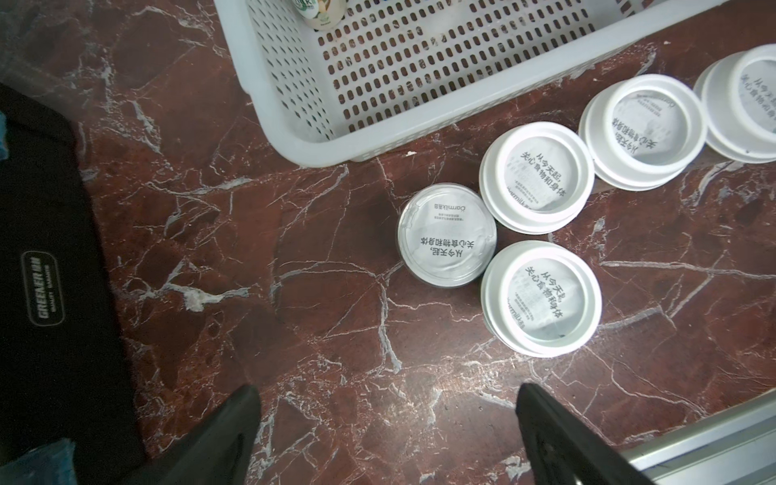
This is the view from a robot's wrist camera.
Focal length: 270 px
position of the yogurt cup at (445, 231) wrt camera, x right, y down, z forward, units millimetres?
44, -7, 203
